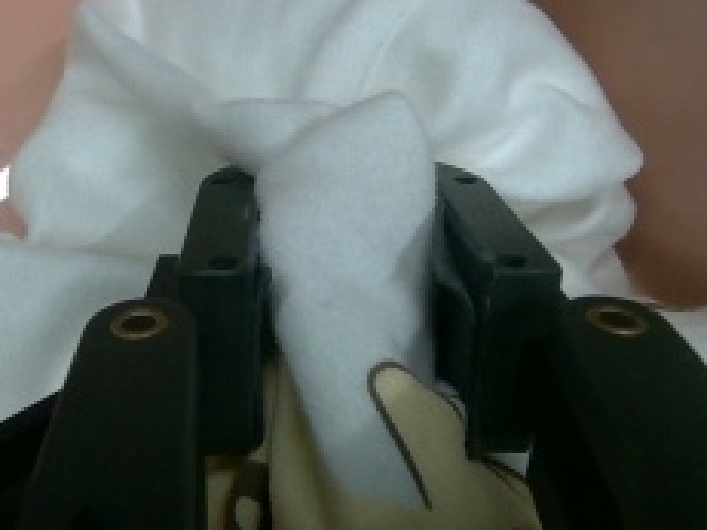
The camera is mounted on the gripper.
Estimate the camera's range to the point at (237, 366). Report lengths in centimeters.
Approximately 8.1 cm
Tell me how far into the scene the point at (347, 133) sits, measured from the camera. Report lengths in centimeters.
Approximately 9.6 cm
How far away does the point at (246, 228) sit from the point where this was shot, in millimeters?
Approximately 88 mm
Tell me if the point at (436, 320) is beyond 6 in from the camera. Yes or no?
No
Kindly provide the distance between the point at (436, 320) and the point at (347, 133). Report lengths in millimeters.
Approximately 29 mm
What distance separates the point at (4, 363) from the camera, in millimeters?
Approximately 106 mm
